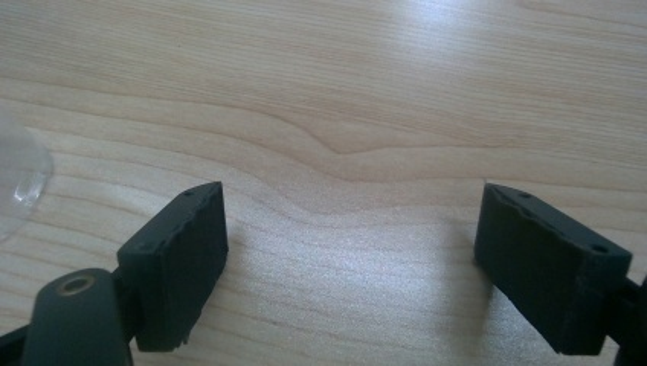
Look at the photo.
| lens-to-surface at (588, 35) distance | 0.153 meters. |
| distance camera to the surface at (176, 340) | 0.063 meters. |
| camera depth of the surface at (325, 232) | 0.106 meters. |
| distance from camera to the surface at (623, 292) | 0.059 meters. |
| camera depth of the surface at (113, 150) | 0.121 meters. |
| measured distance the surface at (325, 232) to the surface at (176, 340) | 0.054 meters. |
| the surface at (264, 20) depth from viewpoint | 0.157 meters. |
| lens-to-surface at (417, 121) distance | 0.128 meters. |
